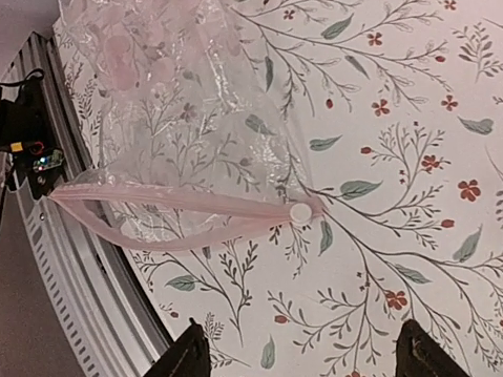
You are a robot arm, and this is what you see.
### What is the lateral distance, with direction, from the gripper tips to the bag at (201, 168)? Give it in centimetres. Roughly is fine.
left 9 cm

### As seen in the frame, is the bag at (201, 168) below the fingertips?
no

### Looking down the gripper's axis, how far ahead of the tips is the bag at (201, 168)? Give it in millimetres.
approximately 217 mm

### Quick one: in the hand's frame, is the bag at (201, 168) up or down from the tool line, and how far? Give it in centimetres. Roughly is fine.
down 6 cm

